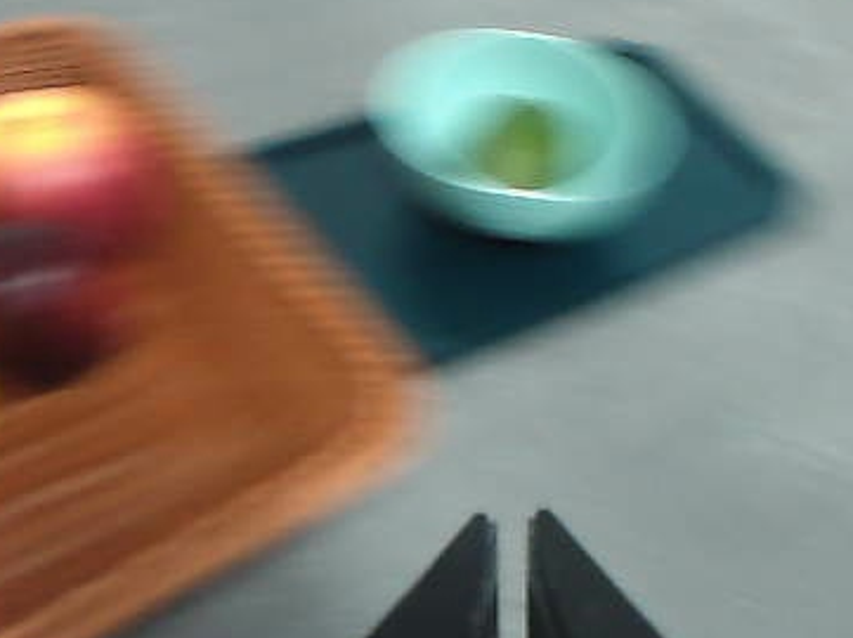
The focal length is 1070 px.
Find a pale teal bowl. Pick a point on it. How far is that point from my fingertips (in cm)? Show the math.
Where the fingertips would meet: pixel (522, 545), depth ≈ 12.3 cm
Pale teal bowl: pixel (440, 90), depth ≈ 52.1 cm
Ahead = object depth − fingertip depth = 52.1 − 12.3 = 39.8 cm
Right of the fingertips ≈ -3.7 cm
Down from the fingertips ≈ -12.5 cm
Distance = √(ahead² + right² + down²) = √(39.8² + (-3.7)² + (-12.5)²) = 41.9 cm
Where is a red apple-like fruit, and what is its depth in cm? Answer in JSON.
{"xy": [62, 157], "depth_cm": 43.0}
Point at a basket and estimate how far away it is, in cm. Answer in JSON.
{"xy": [251, 402], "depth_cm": 43.6}
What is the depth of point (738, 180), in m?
0.565
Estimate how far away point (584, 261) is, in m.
0.517
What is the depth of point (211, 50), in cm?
60.6
